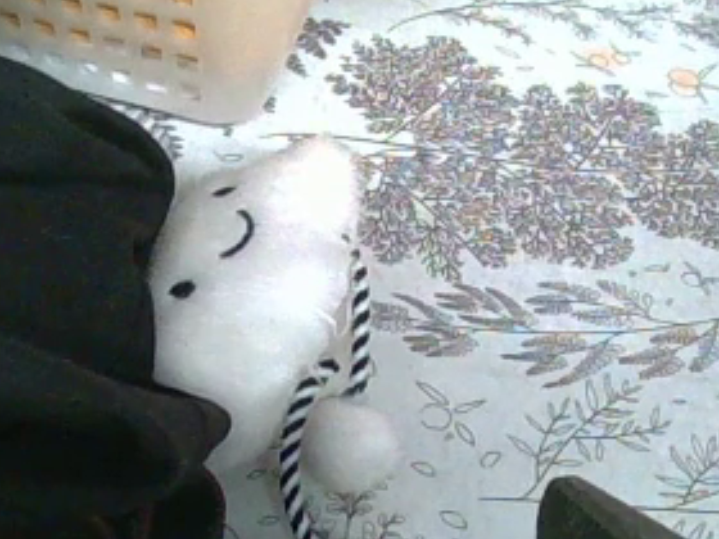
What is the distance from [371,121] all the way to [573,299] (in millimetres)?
102

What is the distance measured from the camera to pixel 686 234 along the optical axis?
13.75 inches

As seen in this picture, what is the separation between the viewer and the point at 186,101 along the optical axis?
340 millimetres

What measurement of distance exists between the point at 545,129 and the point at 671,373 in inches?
4.14

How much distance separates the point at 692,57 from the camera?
40.0cm

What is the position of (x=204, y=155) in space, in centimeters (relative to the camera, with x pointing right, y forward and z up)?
(-5.5, 35.7, 4.0)

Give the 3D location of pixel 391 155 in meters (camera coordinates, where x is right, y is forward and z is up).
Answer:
(0.011, 0.368, 0.040)

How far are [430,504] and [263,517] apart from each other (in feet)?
0.158

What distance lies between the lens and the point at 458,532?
27.8cm

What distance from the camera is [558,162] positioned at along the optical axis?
36.6 cm

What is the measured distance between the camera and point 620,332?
1.067 ft

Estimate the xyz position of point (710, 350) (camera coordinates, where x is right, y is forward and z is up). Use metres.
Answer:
(0.109, 0.323, -0.026)

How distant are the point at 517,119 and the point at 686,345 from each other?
106mm

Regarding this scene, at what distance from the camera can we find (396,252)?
1.121 ft

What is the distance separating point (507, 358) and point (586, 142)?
97 mm

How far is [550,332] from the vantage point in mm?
324

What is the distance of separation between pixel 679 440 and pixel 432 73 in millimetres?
167

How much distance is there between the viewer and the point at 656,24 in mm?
410
